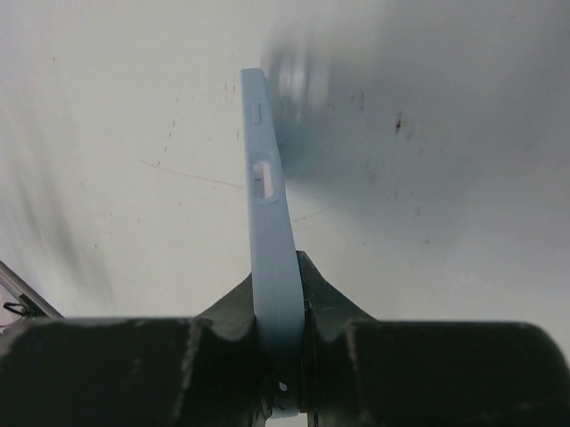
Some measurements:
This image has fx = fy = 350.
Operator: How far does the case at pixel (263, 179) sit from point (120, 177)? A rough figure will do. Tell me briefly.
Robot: It's about 28 cm.
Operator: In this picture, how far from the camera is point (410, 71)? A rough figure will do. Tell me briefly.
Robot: Somewhere near 15 cm.
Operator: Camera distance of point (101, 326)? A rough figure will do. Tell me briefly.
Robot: About 3 cm from the camera.
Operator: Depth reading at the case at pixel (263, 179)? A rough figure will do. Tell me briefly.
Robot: Close to 11 cm.
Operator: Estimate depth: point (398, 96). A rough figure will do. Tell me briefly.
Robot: I'd estimate 16 cm.
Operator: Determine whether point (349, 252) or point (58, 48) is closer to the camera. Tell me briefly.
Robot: Should be point (349, 252).
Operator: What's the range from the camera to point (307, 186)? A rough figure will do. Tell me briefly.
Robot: 21 cm from the camera.
